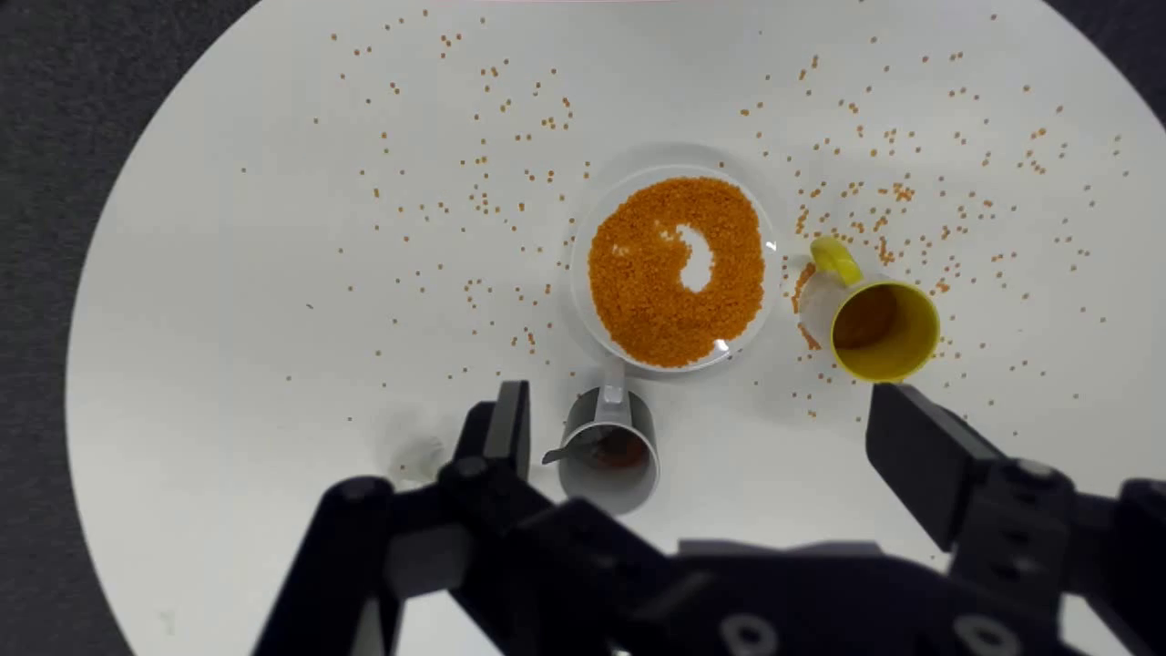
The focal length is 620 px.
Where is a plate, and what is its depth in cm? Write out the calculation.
Pixel: (698, 264)
Edge pixels: (593, 336), (758, 200)
Size in the image = √((758 - 593)² + (336 - 200)²) = 214 px
Physical size ≈ 18.9 cm
Distance = focal length × physical size / size in the image = 620 × 18.9 / 214 = 54.8 cm
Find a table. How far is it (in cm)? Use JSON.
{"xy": [200, 365], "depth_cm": 63.3}
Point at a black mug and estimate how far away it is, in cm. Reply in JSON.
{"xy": [619, 492], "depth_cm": 54.9}
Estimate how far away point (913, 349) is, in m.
0.497
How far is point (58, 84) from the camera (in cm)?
130.4
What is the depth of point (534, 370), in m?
0.607
